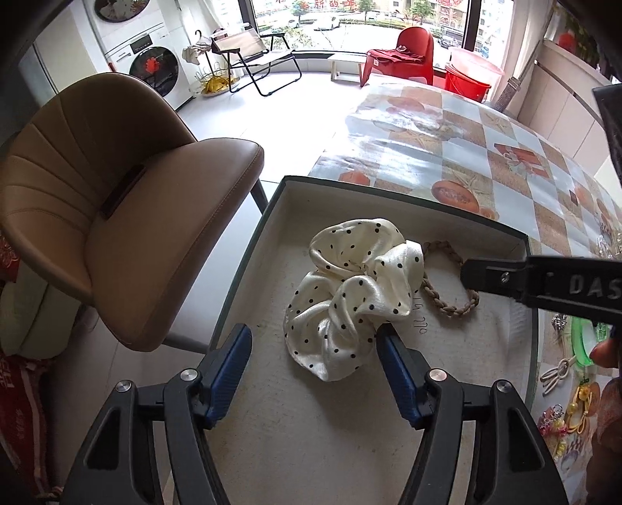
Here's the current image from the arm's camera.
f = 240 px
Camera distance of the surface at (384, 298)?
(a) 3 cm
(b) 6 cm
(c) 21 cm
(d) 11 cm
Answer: d
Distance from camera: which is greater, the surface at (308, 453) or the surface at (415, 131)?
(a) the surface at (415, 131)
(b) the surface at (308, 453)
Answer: a
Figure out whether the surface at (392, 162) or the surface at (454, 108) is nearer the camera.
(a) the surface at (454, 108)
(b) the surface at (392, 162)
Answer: b
